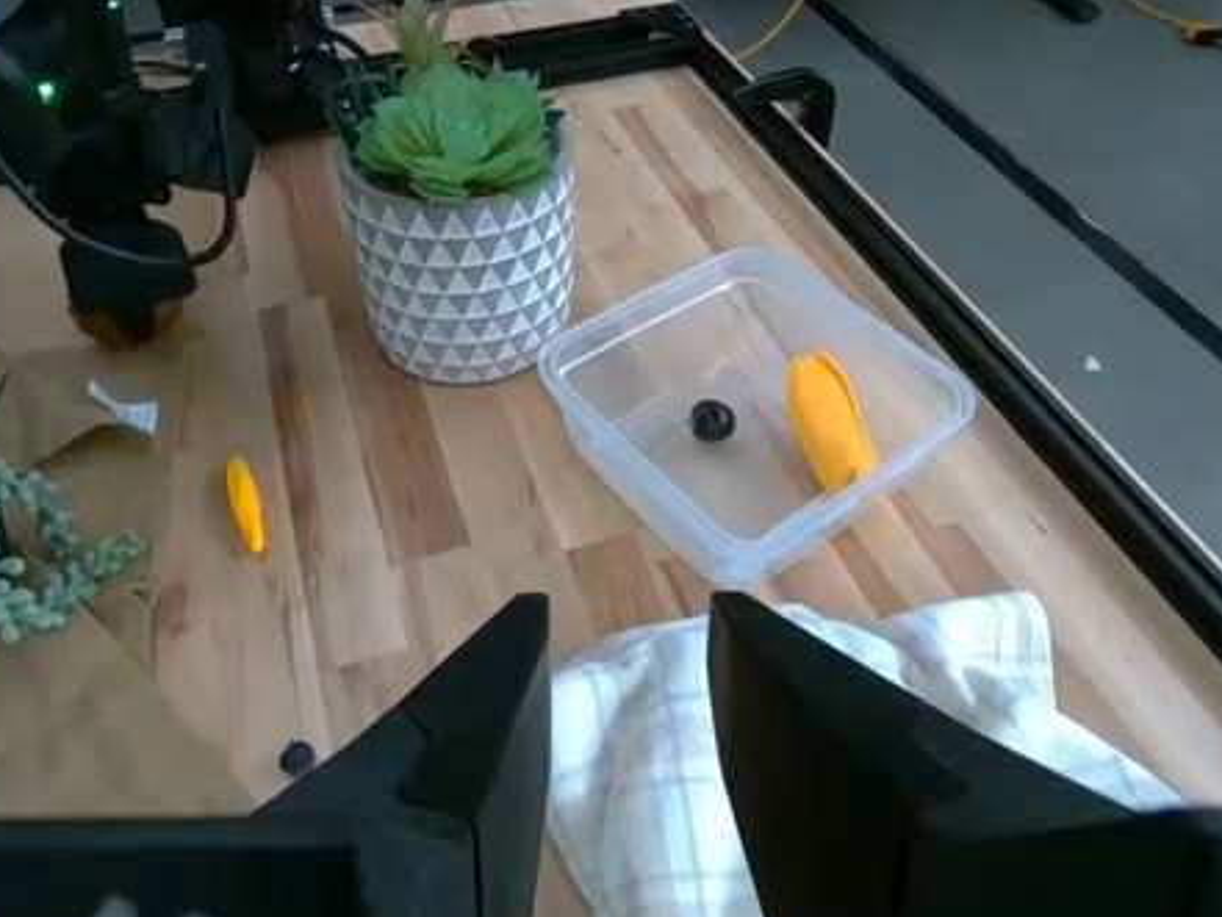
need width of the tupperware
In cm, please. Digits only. 17.0
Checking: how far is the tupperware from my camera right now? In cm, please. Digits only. 52.7
